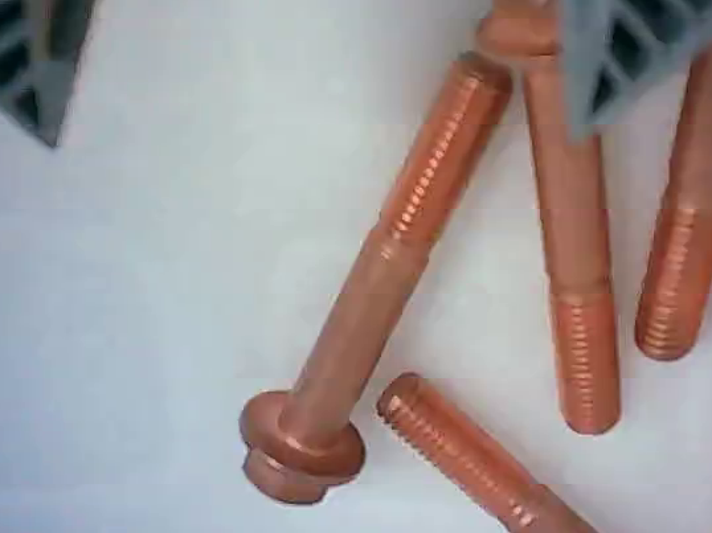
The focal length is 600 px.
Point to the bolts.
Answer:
(380, 271)

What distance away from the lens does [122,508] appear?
147mm

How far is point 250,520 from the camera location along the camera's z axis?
0.484ft

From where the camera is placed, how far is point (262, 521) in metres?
0.147

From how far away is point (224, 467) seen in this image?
148mm

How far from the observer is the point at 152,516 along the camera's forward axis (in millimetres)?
147

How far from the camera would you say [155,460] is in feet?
0.485

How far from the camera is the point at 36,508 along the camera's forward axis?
5.74 inches
